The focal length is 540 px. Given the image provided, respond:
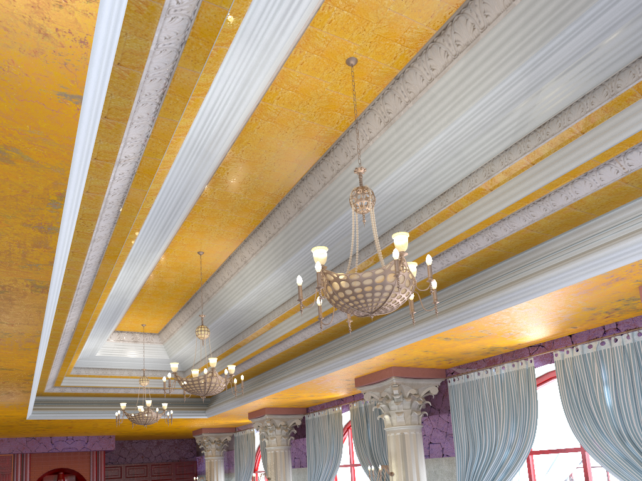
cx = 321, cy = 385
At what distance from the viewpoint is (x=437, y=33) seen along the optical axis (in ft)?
13.1

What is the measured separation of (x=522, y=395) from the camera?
7159 millimetres

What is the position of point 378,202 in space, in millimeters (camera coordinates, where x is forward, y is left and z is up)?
(5494, -587, 1865)

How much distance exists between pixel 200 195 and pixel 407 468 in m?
4.88

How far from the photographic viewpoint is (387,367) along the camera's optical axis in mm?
8161

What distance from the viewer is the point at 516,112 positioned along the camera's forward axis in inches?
162

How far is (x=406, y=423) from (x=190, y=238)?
417cm

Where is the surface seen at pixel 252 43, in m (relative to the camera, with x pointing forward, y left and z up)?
(3.36, 0.43, 2.14)

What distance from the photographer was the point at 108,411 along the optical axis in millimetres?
12297

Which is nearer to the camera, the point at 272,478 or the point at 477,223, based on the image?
the point at 477,223

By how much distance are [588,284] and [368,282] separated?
231cm

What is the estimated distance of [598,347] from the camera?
6.25 m

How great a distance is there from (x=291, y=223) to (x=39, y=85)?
456 cm

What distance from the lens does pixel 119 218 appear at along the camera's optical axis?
172 inches

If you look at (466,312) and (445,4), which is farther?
(466,312)

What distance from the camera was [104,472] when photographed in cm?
1683

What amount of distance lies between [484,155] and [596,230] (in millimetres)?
1216

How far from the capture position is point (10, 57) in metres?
1.84

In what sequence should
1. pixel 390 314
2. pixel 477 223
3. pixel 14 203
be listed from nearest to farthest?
pixel 14 203, pixel 477 223, pixel 390 314

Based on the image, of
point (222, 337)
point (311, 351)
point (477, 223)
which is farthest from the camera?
point (222, 337)

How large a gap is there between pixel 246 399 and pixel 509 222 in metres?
7.35

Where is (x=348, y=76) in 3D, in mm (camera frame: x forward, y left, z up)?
(4392, -223, 2522)

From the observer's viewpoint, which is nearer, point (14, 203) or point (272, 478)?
point (14, 203)
